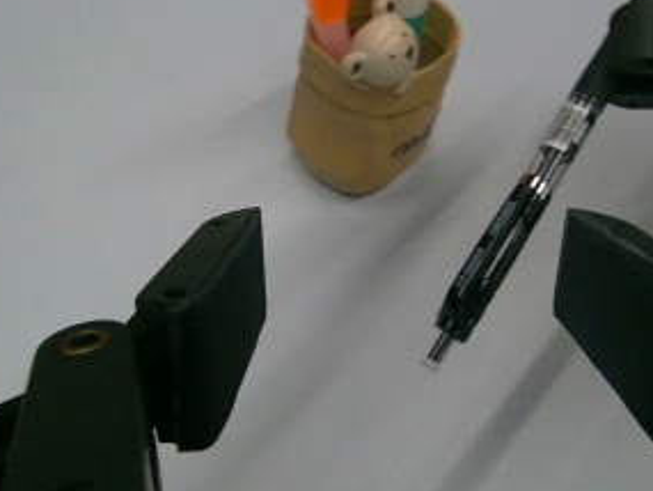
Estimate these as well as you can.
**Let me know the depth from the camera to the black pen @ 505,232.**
Approx. 14.0 centimetres

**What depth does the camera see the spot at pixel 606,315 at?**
Approx. 8.6 centimetres

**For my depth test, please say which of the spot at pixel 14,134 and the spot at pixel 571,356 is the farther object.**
The spot at pixel 14,134

